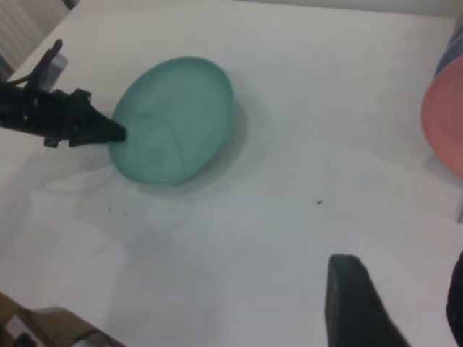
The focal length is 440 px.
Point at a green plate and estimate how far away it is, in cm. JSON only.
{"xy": [176, 111], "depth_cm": 68.6}
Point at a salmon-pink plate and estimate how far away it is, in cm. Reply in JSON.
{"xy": [443, 104], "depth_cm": 42.0}
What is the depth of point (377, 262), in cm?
46.5
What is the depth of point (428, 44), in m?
0.605
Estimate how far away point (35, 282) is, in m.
0.598
